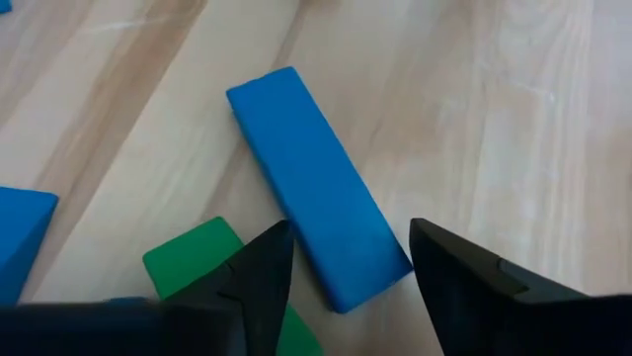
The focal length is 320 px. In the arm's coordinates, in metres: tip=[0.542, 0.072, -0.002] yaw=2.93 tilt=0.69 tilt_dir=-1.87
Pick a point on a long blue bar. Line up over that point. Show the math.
Long blue bar: pixel (316, 210)
Going straight down, the gripper lands at: (349, 232)
Offset right in the image ≈ -0.012 m
Offset up in the image ≈ 0.004 m
Image right, in the arm's axes = (cos(yaw), sin(yaw)) = (cos(2.93), sin(2.93)) = (-0.978, 0.210)
Image up, in the arm's axes = (-sin(yaw), cos(yaw)) = (-0.210, -0.978)
Move = offset right × image right + offset up × image up = -0.012 × (-0.978, 0.210) + 0.004 × (-0.210, -0.978) = (0.011, -0.006) m
Target = tip + move = (0.542, 0.072) + (0.011, -0.006) = (0.553, 0.066) m
Distance to move = √(0.011² + (-0.006)²) = 0.013 m
Lined up already (within 0.02 m)? 0.013 < 0.02, so yes
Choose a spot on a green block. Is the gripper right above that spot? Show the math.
Green block: pixel (193, 262)
Going straight down, the gripper lands at: (349, 232)
Offset right in the image ≈ -0.046 m
Offset up in the image ≈ -0.012 m
Image right, in the arm's axes = (cos(yaw), sin(yaw)) = (cos(2.93), sin(2.93)) = (-0.978, 0.210)
Image up, in the arm's axes = (-sin(yaw), cos(yaw)) = (-0.210, -0.978)
Move = offset right × image right + offset up × image up = -0.046 × (-0.978, 0.210) + (-0.012) × (-0.210, -0.978) = (0.048, 0.002) m
Target = tip + move = (0.542, 0.072) + (0.048, 0.002) = (0.590, 0.074) m
Distance to move = √(0.048² + 0.002²) = 0.048 m
Lined up (within 0.02 m)? 0.048 ≥ 0.02, so no
